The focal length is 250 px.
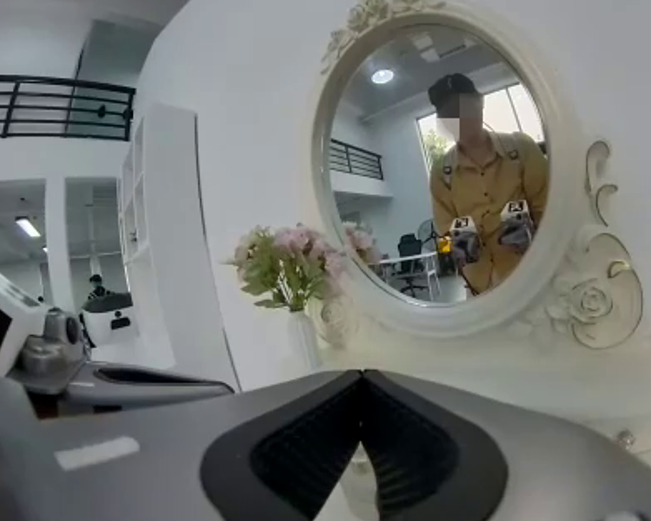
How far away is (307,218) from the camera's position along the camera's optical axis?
57.1 centimetres

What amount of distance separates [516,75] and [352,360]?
65.1 cm

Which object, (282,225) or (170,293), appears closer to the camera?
(282,225)

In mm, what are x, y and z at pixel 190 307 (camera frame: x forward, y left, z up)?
(1018, 572, -198)

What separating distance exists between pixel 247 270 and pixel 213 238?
2.018ft

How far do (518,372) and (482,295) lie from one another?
14.0cm

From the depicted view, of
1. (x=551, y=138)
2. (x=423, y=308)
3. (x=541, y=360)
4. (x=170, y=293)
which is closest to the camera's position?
(x=551, y=138)

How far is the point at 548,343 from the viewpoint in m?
0.288

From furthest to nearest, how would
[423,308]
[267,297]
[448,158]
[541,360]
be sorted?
1. [267,297]
2. [423,308]
3. [448,158]
4. [541,360]

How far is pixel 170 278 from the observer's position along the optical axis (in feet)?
3.181

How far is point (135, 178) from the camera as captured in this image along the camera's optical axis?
107.2 cm

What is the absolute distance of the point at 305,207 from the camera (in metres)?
0.570

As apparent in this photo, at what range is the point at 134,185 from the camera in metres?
1.081

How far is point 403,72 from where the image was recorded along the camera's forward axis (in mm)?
408

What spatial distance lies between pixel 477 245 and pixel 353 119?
1.226ft

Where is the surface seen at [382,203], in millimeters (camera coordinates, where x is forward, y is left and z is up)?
(503, -117, 118)

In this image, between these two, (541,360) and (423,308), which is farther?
(423,308)

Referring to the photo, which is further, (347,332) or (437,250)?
(347,332)

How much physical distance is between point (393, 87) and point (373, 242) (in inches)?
12.97

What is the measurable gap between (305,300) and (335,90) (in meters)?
0.471

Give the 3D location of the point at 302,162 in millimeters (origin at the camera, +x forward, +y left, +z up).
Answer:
(562, 58, 227)

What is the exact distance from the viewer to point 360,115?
1.616 feet

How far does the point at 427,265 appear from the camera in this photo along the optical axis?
1.489 ft
